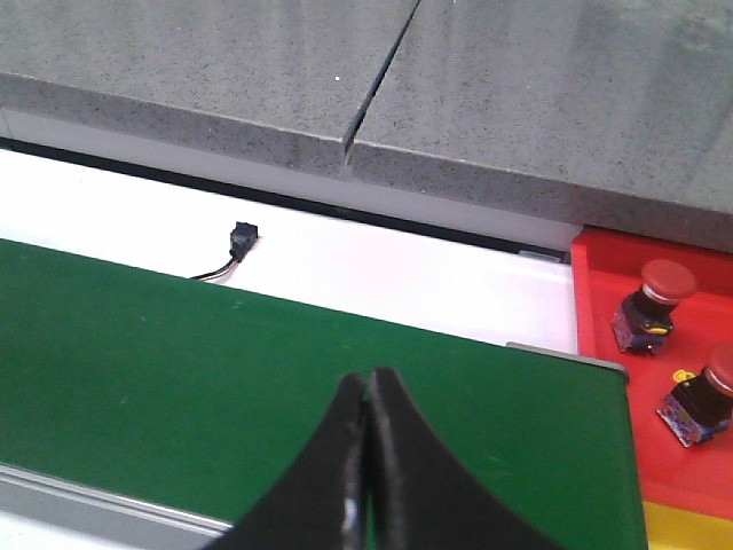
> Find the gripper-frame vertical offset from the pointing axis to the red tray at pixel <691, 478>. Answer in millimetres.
For the arm to point straight at the red tray at pixel <691, 478>, its up/down shift in the gripper's frame is 200 mm down.
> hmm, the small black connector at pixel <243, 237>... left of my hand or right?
Left, I think.
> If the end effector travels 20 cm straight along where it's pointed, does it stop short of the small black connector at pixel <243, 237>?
yes
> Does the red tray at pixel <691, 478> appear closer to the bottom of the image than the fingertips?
Yes.
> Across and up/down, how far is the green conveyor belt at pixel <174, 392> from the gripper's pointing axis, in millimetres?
To line the gripper up with the green conveyor belt at pixel <174, 392> in its own frame, it should move 113 mm to the left and 115 mm down.
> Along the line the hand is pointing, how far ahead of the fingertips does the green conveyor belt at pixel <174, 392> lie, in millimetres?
182 mm along the approach axis.
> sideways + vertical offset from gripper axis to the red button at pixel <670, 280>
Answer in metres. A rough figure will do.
To line the gripper up with the red button at pixel <670, 280> in its own frame, it should move 0.22 m to the right and 0.09 m down.
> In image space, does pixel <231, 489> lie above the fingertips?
No.
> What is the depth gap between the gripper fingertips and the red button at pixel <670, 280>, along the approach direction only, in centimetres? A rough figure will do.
I'd say 29 cm.
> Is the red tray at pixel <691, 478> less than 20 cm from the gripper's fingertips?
no
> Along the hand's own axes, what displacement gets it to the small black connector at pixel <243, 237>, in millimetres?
Shift 115 mm to the left, 89 mm down and 390 mm forward.
